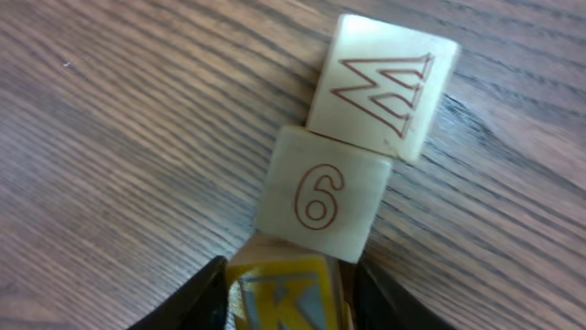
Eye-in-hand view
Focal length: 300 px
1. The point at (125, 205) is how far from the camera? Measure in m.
0.123
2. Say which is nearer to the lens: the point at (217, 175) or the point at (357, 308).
point at (357, 308)
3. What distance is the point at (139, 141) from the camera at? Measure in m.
0.119
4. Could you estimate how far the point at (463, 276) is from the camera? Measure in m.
0.102
